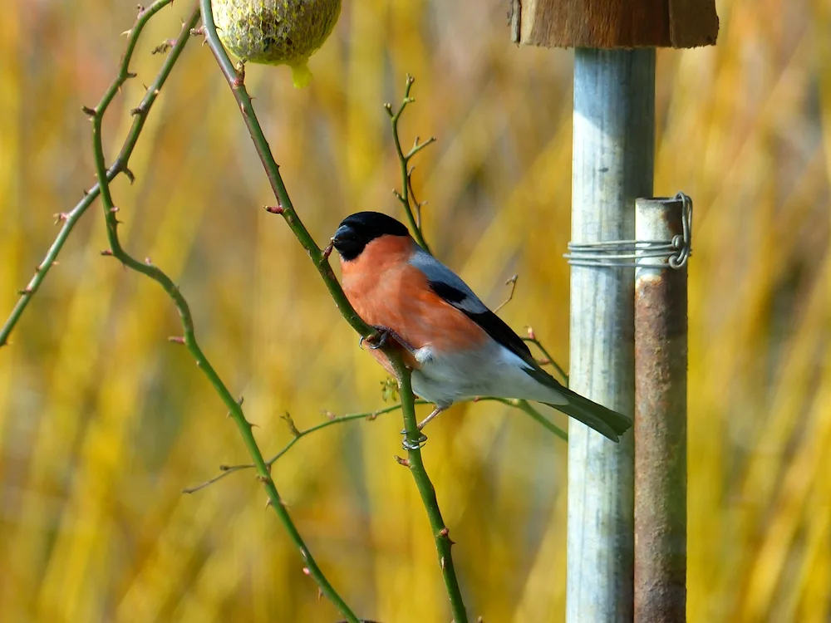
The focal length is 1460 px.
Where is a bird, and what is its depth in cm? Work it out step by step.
Position in the image: (444, 326)
Endpoints: (331, 238), (618, 440)
Size in the image = √((618 - 331)² + (440 - 238)²) = 351 px
Actual size ≈ 14.6 cm
Depth = focal length × actual size / size in the image = 1460 × 14.6 / 351 = 60.7 cm
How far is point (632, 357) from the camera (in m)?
0.591
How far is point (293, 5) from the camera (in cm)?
52.2
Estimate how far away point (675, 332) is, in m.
0.578
